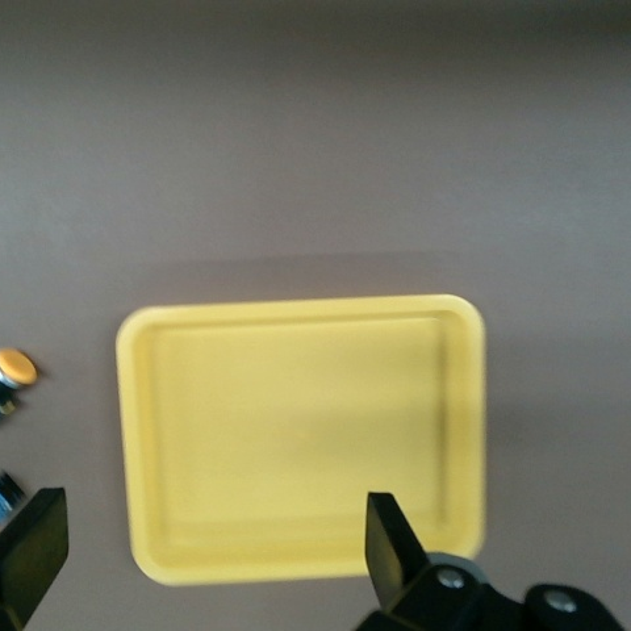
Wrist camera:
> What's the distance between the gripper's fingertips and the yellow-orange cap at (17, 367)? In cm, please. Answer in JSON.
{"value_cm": 37.0}
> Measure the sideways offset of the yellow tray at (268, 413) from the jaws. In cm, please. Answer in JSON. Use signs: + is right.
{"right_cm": 2.7}
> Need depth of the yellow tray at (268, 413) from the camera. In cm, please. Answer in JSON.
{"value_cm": 49.6}
